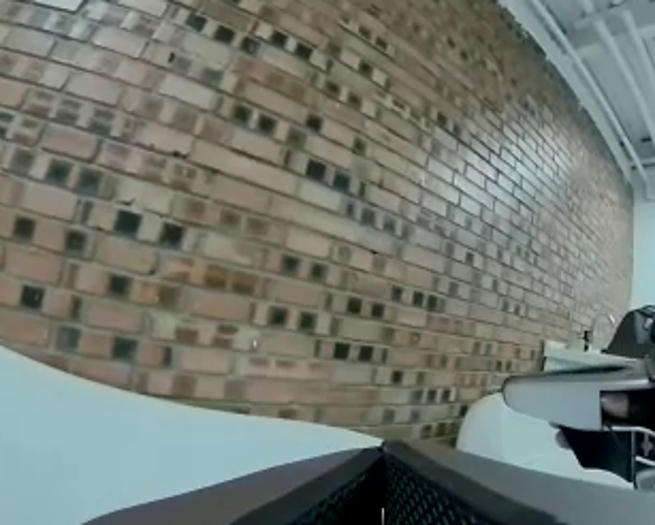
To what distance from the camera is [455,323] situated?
985 mm

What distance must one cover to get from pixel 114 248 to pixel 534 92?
1822mm

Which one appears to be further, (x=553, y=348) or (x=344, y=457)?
(x=553, y=348)

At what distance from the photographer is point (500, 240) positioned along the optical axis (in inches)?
43.78

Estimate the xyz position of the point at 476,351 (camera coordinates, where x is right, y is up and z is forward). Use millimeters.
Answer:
(526, -315, 1036)

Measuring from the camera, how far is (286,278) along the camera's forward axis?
73.0 cm

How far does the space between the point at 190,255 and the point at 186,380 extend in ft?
0.850

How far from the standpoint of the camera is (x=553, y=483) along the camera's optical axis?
0.198 ft

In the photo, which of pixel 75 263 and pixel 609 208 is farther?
pixel 609 208

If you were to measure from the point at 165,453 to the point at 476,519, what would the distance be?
0.673m

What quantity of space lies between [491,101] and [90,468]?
5.394 ft

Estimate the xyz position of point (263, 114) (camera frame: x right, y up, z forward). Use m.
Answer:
(-0.151, 0.341, 0.708)

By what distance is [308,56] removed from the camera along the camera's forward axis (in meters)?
0.759

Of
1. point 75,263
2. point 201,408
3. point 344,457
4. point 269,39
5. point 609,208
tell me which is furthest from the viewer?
point 609,208

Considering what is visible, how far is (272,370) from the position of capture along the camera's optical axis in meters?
0.707

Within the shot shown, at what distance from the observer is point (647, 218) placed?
7.045 feet

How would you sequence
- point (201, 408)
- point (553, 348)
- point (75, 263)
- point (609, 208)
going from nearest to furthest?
point (75, 263) < point (201, 408) < point (553, 348) < point (609, 208)

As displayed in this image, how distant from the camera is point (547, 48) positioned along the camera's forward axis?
57.78 inches

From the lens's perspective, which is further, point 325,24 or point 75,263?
point 325,24

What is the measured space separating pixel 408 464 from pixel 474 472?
20mm

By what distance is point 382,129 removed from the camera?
0.863 meters

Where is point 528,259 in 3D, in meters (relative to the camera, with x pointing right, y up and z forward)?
(0.848, 0.020, 1.208)

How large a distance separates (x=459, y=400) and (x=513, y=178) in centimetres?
90.6
